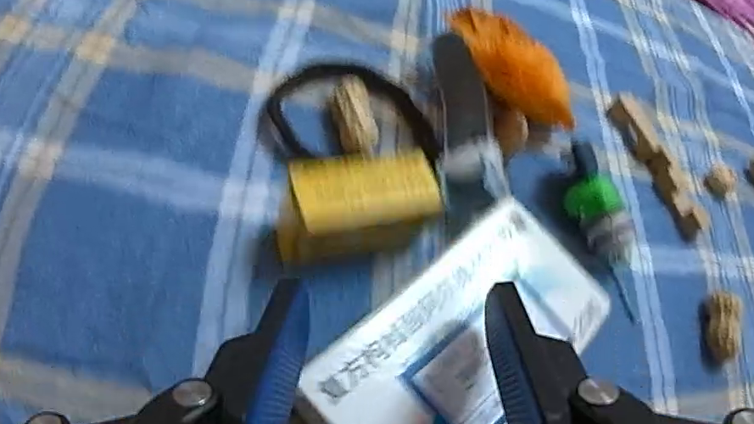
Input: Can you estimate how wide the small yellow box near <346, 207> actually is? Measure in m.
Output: 0.027 m
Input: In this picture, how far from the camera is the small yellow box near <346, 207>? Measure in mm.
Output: 131 mm
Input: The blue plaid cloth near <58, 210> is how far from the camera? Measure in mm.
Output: 125 mm
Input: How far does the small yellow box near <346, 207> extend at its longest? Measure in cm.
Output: 4.3 cm
